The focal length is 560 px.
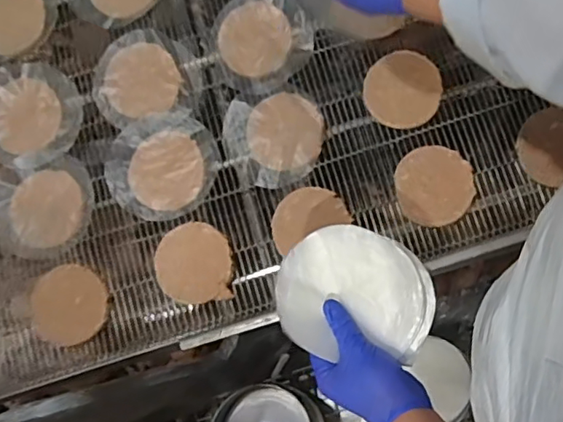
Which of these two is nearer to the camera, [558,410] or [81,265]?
[558,410]

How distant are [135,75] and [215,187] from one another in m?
0.164

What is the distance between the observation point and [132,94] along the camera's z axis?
71.7 centimetres

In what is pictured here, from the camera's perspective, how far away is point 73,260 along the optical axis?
0.673 m

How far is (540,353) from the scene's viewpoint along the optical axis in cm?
21.6

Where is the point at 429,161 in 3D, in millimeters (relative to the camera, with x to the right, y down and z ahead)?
(156, -51, 585)

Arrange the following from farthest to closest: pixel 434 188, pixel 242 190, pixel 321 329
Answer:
pixel 242 190
pixel 434 188
pixel 321 329

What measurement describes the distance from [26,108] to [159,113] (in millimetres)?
155

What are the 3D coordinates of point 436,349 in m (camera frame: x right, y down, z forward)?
(0.220, 0.197, 0.758)

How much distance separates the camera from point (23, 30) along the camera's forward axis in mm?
789

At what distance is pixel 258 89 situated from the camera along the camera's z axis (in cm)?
67.1

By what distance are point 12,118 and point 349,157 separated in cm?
39.0

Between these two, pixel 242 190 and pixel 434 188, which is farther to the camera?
pixel 242 190

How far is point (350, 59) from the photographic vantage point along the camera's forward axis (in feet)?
2.162

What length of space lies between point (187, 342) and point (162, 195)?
163mm

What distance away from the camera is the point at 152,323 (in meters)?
0.646

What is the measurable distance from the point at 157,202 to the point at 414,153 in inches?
11.08

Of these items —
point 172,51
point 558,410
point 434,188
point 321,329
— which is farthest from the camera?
point 172,51

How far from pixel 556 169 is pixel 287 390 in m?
0.493

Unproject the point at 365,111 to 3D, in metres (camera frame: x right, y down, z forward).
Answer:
(0.096, -0.107, 0.637)

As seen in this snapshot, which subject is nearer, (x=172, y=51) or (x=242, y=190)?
(x=242, y=190)

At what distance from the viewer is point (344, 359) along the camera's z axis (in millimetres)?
474

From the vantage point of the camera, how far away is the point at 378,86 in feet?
2.091
